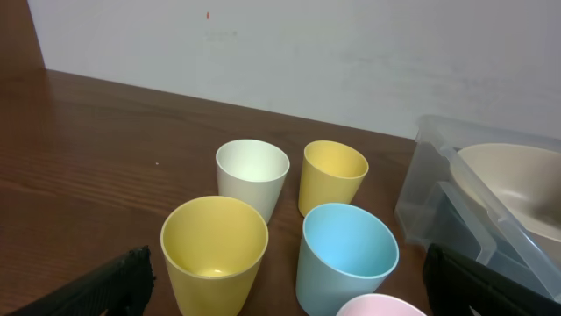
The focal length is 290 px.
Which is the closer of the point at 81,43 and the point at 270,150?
the point at 270,150

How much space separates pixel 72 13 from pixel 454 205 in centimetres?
69.9

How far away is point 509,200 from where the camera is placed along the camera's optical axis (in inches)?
14.05

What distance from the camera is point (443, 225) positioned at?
274 millimetres

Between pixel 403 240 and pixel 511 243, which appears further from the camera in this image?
pixel 403 240

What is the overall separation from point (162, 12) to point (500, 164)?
590 millimetres

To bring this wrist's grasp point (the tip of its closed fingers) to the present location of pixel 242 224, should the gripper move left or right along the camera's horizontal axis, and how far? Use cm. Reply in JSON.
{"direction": "left", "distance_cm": 3.3}

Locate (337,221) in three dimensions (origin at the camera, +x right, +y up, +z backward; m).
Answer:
(0.052, -0.058, -0.264)

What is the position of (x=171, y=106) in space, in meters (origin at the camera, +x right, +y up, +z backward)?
(-0.217, 0.102, -0.555)

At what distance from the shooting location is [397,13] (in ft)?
1.568

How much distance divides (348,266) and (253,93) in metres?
0.406

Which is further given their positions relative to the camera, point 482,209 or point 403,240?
point 403,240

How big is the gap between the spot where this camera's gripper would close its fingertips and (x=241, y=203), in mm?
146

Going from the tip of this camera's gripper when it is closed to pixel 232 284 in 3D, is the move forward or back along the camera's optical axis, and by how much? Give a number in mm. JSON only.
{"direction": "forward", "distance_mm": 92}

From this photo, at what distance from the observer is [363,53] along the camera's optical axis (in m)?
0.516

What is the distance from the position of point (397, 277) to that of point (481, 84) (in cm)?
42.7

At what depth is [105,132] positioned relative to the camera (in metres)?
0.442

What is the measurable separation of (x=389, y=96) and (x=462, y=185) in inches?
14.34

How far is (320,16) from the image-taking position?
0.492 m

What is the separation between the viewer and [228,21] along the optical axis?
0.514 m

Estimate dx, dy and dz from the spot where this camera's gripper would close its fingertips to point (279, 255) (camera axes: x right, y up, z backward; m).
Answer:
(-0.002, -0.069, -0.207)

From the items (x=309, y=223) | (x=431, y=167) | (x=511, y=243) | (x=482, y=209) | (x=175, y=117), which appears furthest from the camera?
(x=175, y=117)

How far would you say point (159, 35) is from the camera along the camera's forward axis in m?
0.542

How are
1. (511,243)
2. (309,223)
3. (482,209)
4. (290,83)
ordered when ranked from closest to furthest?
(511,243) < (482,209) < (309,223) < (290,83)

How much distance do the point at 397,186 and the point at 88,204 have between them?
0.421m

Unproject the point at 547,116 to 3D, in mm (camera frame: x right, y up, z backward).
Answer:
(509, 81, -541)

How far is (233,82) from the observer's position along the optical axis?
1.880 feet
